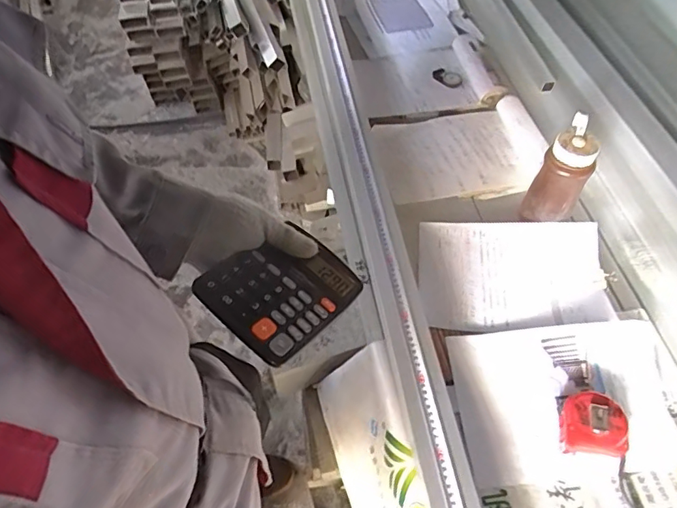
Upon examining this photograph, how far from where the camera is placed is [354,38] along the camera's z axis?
4.106ft

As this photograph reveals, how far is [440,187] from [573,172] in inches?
10.38

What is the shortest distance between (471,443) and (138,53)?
5.600ft

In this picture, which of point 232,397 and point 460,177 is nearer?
point 232,397

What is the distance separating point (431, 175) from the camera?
1.002 meters

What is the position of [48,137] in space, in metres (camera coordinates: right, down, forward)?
(-0.142, -0.057, 0.255)

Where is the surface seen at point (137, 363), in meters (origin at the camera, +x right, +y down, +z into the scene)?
(-0.106, 0.058, 0.274)

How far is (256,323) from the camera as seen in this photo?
1.568 ft

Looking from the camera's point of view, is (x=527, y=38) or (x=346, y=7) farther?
(x=346, y=7)

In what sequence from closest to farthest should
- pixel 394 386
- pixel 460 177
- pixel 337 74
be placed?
pixel 394 386 < pixel 460 177 < pixel 337 74

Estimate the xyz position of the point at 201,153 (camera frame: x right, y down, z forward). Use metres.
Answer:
(-0.496, -0.365, 1.885)

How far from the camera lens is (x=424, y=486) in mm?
662

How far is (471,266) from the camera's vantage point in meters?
0.863

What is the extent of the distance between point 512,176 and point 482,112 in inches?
5.69

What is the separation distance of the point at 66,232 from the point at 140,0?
1813 millimetres

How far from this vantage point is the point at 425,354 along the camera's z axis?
729 mm

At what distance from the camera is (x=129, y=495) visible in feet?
0.912

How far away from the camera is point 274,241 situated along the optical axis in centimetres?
53.9

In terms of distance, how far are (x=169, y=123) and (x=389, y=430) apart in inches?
63.41

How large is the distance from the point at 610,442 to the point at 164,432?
0.606 m

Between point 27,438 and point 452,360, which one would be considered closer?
point 27,438

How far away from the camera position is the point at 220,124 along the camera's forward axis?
1875 mm

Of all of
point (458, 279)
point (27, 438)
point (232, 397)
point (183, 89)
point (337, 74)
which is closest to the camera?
point (27, 438)
